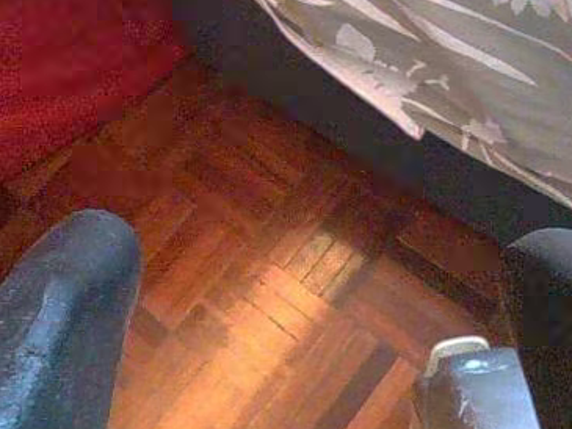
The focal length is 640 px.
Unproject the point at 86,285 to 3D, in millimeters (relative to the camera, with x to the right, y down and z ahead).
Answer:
(-24, 9, 75)

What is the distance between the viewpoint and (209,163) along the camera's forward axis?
0.75 meters

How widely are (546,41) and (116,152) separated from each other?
54.7cm

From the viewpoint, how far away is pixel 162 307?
69.6 centimetres

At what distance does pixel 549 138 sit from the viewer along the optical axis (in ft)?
1.36

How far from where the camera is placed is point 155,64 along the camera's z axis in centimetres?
77.9

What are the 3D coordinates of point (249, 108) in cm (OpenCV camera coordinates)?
(-4.4, -12.7, 76.8)

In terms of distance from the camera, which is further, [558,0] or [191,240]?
[191,240]

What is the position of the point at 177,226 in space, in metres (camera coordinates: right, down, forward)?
(-0.125, 0.014, 0.727)

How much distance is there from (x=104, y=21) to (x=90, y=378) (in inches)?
27.47

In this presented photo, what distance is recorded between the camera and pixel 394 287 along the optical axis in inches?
26.24

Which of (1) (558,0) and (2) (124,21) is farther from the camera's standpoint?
(2) (124,21)

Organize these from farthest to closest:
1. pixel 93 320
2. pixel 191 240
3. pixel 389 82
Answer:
pixel 191 240 > pixel 389 82 > pixel 93 320

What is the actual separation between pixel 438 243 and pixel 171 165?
0.32 m

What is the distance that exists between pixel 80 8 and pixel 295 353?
43.0cm

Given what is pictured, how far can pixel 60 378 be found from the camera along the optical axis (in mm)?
64

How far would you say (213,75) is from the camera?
31.23 inches

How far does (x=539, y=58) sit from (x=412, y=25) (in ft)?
0.29

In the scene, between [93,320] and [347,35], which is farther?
[347,35]

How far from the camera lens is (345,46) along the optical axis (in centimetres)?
48.9

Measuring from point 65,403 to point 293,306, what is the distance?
0.61m

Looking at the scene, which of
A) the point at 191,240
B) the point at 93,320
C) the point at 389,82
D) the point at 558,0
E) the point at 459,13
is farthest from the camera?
the point at 191,240

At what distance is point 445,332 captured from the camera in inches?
25.33
